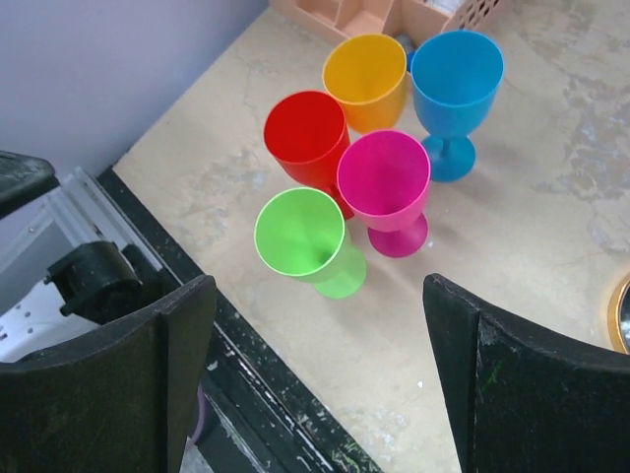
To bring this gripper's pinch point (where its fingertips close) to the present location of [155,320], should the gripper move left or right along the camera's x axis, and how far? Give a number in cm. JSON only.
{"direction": "left", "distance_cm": 4.1}

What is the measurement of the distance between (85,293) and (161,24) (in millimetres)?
435

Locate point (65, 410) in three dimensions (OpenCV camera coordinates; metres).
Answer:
(-0.042, 0.028, 0.062)

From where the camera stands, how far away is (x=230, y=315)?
51.9 cm

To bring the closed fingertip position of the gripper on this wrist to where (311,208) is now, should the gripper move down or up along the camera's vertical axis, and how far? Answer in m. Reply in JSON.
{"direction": "up", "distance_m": 0.049}

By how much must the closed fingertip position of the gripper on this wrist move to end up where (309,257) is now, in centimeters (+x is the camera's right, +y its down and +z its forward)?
(-1.2, 0.2, 28.6)

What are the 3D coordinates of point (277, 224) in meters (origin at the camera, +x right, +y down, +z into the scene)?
(-0.043, -0.017, 0.378)

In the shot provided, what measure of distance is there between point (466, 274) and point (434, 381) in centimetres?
12.9

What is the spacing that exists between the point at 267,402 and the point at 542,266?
36.2 cm

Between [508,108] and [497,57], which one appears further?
[508,108]

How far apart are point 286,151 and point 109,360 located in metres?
0.36

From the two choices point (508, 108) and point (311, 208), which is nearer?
point (311, 208)

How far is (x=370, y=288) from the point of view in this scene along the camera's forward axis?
481 mm

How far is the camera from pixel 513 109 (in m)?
0.50

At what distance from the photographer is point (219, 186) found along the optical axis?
582 millimetres

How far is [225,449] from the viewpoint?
0.46m

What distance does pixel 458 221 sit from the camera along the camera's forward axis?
477 mm

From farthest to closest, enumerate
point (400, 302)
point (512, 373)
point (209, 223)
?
point (209, 223) > point (400, 302) > point (512, 373)

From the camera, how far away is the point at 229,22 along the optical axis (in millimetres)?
669

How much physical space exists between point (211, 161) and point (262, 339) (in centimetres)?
28.7

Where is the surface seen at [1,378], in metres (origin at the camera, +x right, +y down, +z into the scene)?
(-0.042, 0.018, 0.050)

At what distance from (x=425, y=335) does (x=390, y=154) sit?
0.705 ft

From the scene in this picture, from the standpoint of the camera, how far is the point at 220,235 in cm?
55.8

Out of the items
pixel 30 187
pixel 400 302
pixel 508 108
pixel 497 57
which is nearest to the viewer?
pixel 30 187

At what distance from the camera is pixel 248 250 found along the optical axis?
0.54 meters

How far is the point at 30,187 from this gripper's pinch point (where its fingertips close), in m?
0.25

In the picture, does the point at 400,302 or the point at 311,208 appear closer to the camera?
the point at 311,208
